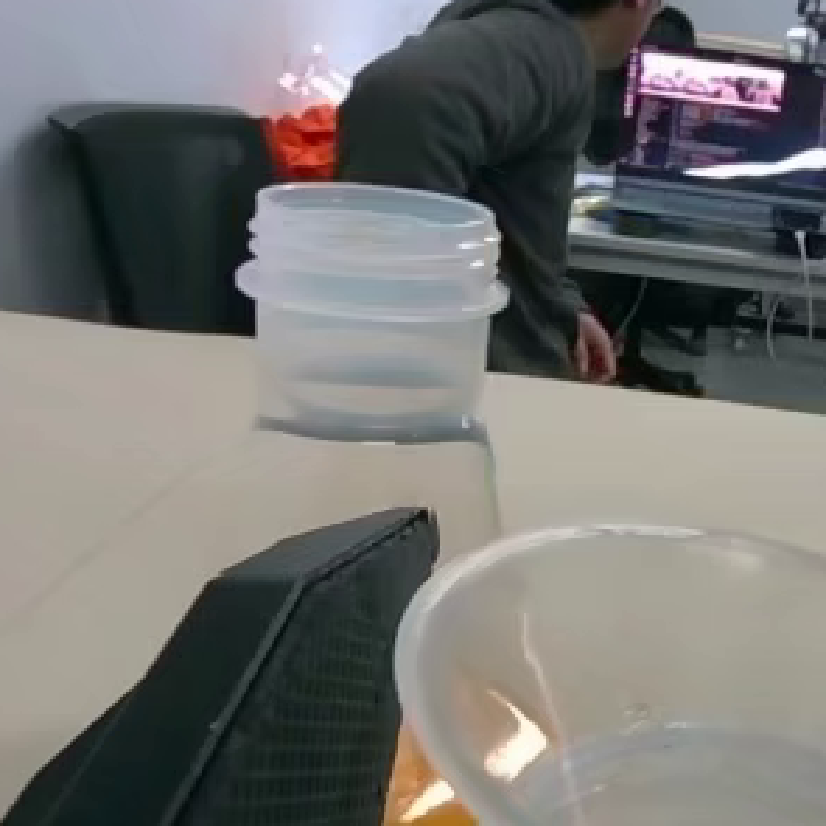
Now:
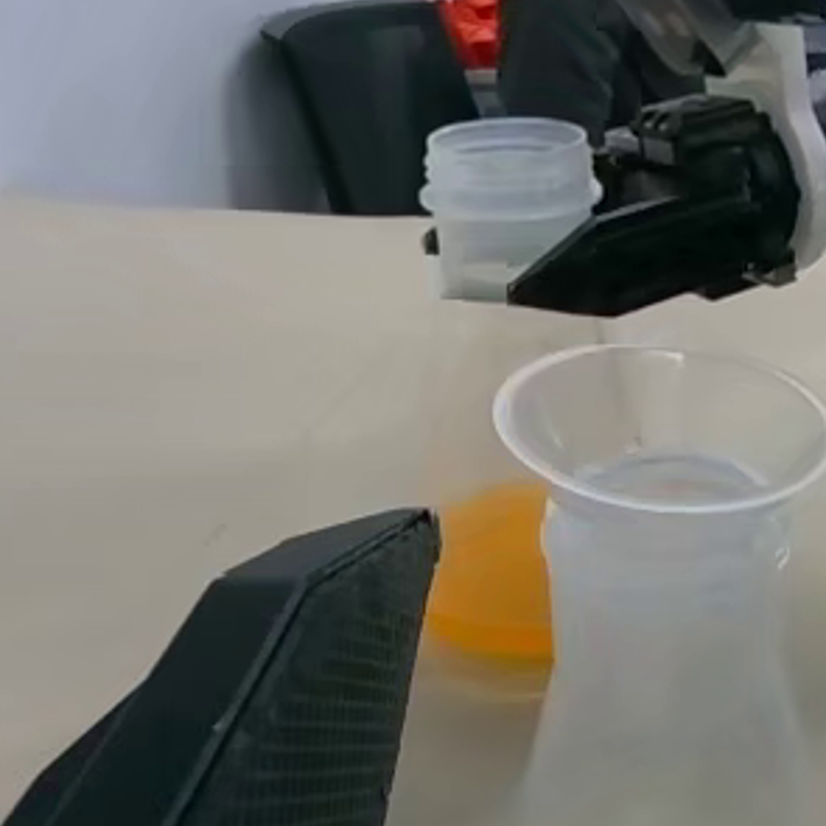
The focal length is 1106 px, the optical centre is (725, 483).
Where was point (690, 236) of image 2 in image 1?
moved
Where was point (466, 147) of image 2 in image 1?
[314, 212]
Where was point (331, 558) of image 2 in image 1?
on the gripper
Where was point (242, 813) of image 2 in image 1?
on the gripper
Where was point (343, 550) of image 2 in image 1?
on the gripper
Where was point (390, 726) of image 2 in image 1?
on the gripper
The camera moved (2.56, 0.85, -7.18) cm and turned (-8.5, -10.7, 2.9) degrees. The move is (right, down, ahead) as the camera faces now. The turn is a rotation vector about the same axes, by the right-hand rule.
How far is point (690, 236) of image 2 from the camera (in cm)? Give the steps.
Same point in image 1: it moved, so can't triangulate
Depth ≈ 32.0 cm
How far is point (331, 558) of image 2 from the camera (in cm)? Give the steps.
Same point in image 1: it moves with the camera, so can't triangulate
Depth ≈ 8.0 cm
